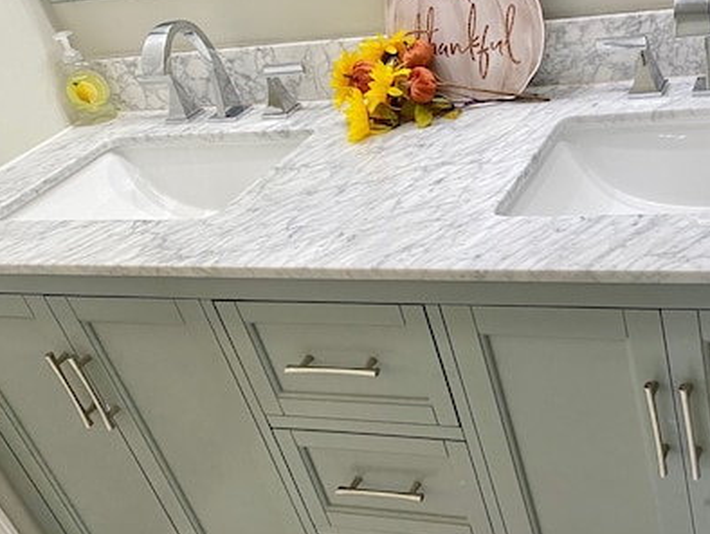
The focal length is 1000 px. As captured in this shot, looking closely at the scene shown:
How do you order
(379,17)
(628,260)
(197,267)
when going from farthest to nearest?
(379,17)
(197,267)
(628,260)

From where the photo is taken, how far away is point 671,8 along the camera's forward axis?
145 cm

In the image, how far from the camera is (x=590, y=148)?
145cm

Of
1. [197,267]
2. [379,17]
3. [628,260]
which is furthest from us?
[379,17]

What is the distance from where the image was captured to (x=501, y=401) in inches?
49.9

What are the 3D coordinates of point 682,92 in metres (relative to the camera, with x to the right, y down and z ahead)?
(0.47, -0.25, 1.42)

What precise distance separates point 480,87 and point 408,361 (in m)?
0.50

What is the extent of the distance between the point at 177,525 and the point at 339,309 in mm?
645

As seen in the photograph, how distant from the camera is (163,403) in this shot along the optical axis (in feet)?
5.14

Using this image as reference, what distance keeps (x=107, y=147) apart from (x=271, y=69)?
0.35 metres

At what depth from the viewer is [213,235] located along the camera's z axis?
4.52 ft

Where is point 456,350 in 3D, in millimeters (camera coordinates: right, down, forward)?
(128, 105, 1250)

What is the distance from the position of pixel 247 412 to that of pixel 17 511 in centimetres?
61

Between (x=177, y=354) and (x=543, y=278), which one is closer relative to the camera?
(x=543, y=278)

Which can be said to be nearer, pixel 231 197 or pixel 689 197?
pixel 689 197

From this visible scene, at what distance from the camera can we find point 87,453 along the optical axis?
1.71 m

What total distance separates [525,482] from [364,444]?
0.78ft

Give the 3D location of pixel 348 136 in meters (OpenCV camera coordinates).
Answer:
(-0.01, -0.20, 1.58)

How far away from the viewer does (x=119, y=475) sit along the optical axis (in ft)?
5.61

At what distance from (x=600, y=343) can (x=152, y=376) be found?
713mm

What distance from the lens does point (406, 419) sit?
1359mm

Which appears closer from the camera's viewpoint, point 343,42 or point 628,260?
point 628,260

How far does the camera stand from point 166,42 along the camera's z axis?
62.5 inches
